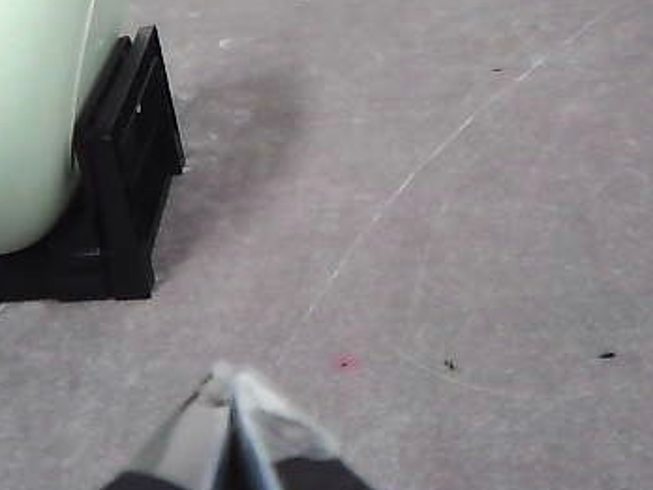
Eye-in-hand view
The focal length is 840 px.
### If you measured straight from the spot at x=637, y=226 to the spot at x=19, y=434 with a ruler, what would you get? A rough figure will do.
26 cm

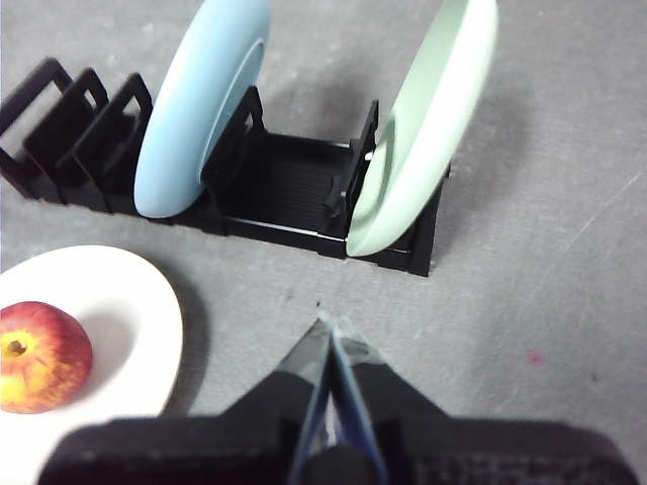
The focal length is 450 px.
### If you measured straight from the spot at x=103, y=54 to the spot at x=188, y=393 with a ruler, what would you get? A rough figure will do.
47 cm

